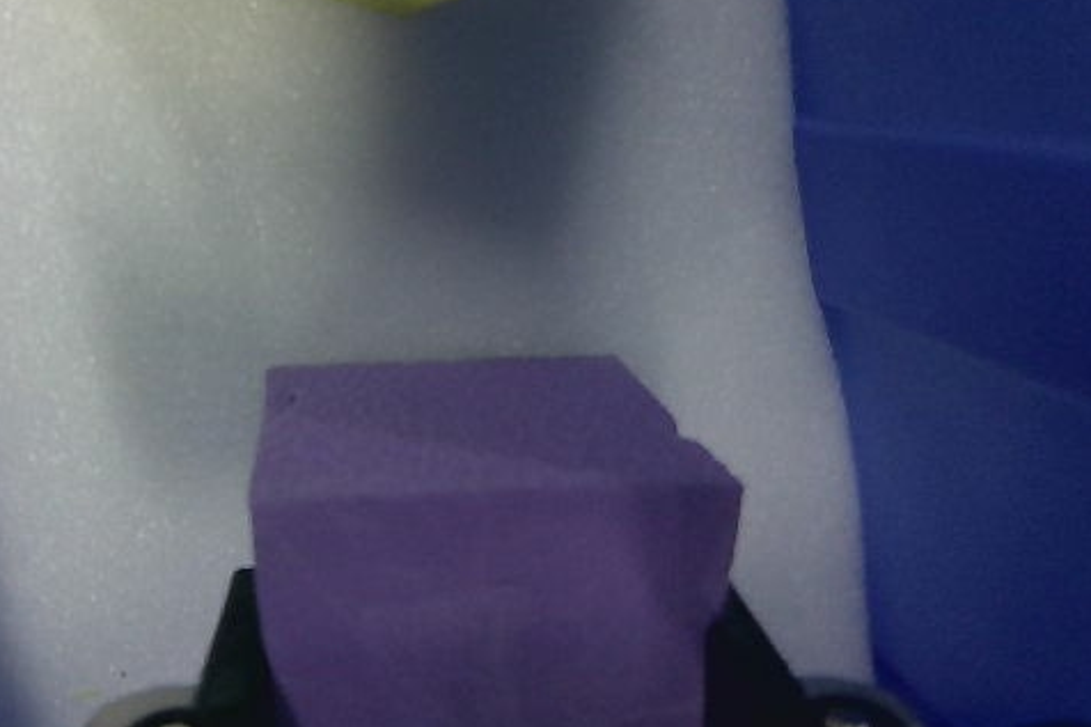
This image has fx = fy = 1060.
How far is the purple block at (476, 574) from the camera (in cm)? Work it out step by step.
True size ≈ 5.7 cm
Opposite edges: (255, 574), (730, 574)
Size in the image = 730 - 255 = 475 px
Distance = focal length * true size / size in the image = 1060 * 5.7 / 475 = 12.7 cm
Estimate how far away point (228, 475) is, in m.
0.184
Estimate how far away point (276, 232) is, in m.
0.179
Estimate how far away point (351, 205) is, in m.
0.180
